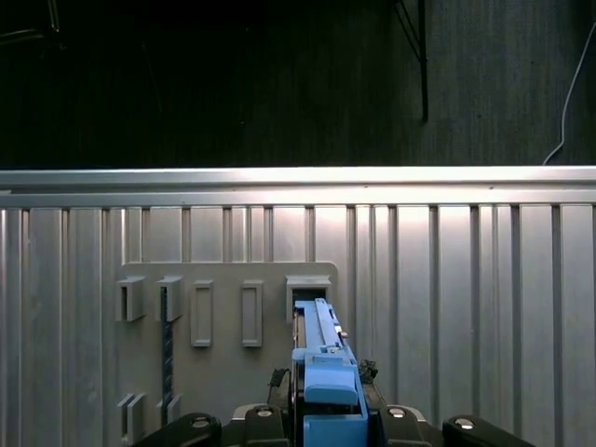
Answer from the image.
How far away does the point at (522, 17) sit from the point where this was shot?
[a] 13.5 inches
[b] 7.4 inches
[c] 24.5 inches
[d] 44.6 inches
[d] 44.6 inches
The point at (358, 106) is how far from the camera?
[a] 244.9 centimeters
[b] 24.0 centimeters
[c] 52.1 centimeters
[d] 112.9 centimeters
[d] 112.9 centimeters
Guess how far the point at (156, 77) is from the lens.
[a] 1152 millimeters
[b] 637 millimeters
[a] 1152 millimeters
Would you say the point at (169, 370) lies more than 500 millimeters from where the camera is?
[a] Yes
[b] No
[b] No
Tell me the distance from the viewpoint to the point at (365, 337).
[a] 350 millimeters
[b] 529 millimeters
[a] 350 millimeters
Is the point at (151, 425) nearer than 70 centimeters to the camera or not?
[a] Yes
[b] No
[a] Yes
